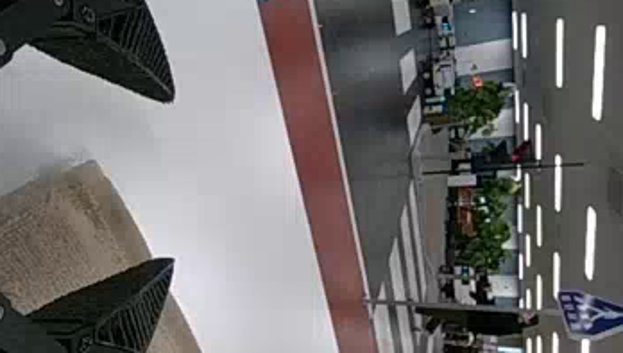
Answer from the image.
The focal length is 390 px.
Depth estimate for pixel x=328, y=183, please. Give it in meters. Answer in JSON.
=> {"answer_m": 3.05}
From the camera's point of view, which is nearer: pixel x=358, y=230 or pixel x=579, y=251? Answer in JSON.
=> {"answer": "pixel x=358, y=230"}
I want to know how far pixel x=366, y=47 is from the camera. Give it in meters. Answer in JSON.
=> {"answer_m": 4.33}
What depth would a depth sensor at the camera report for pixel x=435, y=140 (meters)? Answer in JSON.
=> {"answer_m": 8.87}
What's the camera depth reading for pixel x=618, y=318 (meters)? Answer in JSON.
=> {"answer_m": 2.64}
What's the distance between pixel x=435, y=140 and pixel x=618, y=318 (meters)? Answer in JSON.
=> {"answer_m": 6.53}
